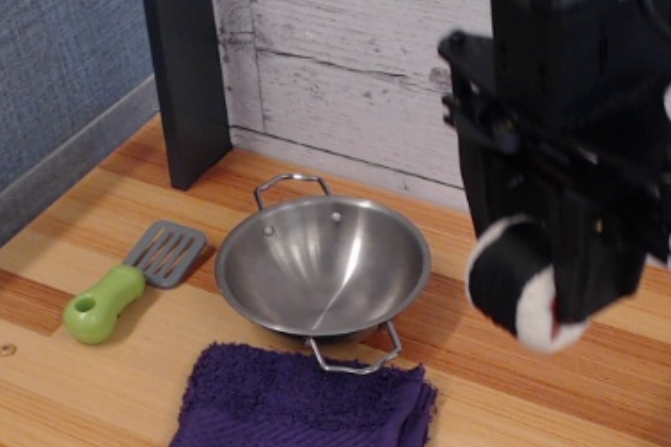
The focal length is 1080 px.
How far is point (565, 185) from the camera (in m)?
0.31
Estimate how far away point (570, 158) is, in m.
0.31
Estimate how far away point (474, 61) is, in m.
0.32
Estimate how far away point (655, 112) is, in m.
0.29
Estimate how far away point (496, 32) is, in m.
0.29
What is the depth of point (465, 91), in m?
0.34
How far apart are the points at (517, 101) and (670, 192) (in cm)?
5.2
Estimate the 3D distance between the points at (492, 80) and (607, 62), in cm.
3.8
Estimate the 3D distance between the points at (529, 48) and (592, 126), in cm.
2.6
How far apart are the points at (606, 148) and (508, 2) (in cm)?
4.5
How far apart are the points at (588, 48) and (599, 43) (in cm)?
0.4
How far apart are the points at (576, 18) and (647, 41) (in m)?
0.03
